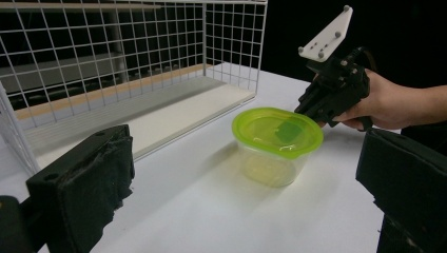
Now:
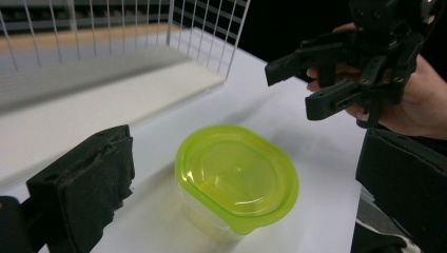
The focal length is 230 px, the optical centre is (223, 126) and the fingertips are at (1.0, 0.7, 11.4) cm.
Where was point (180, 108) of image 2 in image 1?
[221, 117]
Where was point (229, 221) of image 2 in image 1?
[279, 153]
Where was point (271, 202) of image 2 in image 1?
[304, 143]
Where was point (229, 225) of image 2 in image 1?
[280, 155]
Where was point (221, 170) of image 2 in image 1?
[265, 132]
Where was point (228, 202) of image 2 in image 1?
[276, 148]
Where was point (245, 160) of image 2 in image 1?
[279, 125]
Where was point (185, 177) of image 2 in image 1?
[242, 138]
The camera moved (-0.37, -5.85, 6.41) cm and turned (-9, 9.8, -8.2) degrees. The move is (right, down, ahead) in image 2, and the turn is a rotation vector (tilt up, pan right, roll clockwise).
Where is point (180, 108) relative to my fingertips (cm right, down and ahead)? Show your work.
Match in image 1: (221, 117)
Lens distortion: small
Without the rotation = (221, 117) rotated by (9, -9.8, 8.2) degrees = (185, 77)
Disparity in y = 77 - 108 = -31 px
Pixels from centre = 77 - 126 = -49 px
Depth = (focal length * move down - pixels from centre * move ahead) / disparity = (230 * (-5.85) - (-49) * 6.41) / (-31) = (-1345.5 - (-314.09)) / (-31) = -1031.41 / (-31) = 33.3 cm
Right of the camera = (x - centre x) * depth / focal length = (180 - 223) * 33.3 / 230 = -6.2 cm
Down from the camera = (y - centre y) * depth / focal length = (108 - 126) * 33.3 / 230 = -2.6 cm
From the fingertips = (right, down, depth) - fingertips = (-6.2, -2.6, 33.3) - (1.0, 0.7, 11.4) = (-7.2, -3.3, 21.9) cm
Is that point where the fingertips would close? no
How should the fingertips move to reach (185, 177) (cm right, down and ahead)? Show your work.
Match in image 1: (242, 138)
Lens distortion: small
Without the rotation = (242, 138) rotated by (9, -9.8, 8.2) degrees = (203, 102)
Disparity in y = 102 - 177 = -75 px
Pixels from centre = 102 - 126 = -24 px
Depth = (focal length * move down - pixels from centre * move ahead) / disparity = (230 * (-5.85) - (-24) * 6.41) / (-75) = (-1345.5 - (-153.84)) / (-75) = -1191.66 / (-75) = 15.9 cm
Right of the camera = (x - centre x) * depth / focal length = (185 - 223) * 15.9 / 230 = -2.6 cm
Down from the camera = (y - centre y) * depth / focal length = (177 - 126) * 15.9 / 230 = 3.5 cm
From the fingertips = (right, down, depth) - fingertips = (-2.6, 3.5, 15.9) - (1.0, 0.7, 11.4) = (-3.6, 2.8, 4.5) cm
Is that point where the fingertips would close? no
